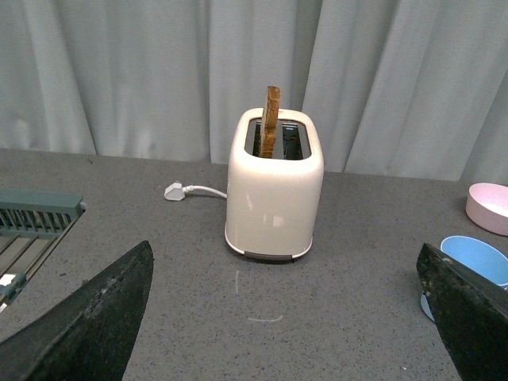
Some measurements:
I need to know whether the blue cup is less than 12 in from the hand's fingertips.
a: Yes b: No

b

